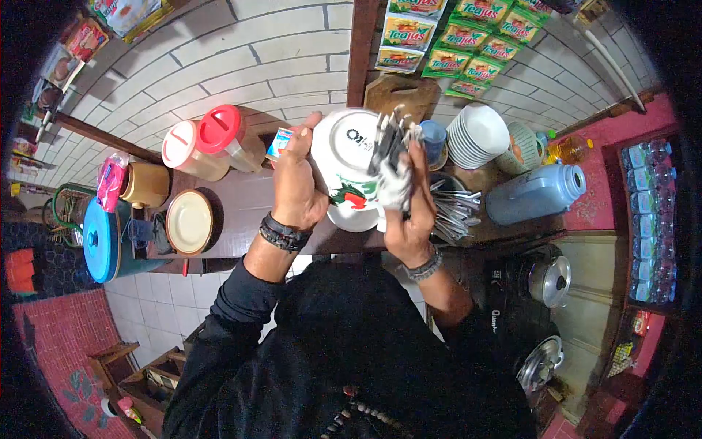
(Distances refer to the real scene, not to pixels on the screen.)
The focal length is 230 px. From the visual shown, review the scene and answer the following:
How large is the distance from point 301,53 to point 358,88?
0.152m

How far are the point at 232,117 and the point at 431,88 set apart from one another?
0.457 meters

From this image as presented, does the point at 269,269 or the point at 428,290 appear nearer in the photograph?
the point at 269,269

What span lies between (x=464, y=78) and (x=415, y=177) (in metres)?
0.258

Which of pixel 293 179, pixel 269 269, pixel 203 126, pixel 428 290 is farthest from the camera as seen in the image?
pixel 203 126

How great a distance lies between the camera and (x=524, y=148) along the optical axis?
0.605m

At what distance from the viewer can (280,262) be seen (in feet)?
0.962

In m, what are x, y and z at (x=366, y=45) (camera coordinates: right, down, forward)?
(0.032, -0.319, 0.296)

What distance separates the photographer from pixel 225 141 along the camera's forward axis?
0.431 meters

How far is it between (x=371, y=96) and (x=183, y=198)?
2.113 ft

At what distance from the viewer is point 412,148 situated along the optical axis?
26.2 cm

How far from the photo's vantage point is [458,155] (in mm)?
567

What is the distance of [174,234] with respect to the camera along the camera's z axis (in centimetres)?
58.2

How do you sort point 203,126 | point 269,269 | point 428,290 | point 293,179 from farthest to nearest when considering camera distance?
1. point 203,126
2. point 428,290
3. point 269,269
4. point 293,179

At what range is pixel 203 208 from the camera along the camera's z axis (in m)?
0.601

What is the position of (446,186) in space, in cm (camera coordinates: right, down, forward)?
(27.4, -11.8, 58.3)

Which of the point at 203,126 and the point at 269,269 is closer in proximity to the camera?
the point at 269,269

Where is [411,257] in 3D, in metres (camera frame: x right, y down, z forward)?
(0.092, 0.043, 0.322)

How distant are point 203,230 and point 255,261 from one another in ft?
1.532

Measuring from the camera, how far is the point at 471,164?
22.28 inches

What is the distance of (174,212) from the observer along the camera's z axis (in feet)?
1.915

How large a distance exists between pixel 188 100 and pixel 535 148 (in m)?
1.074
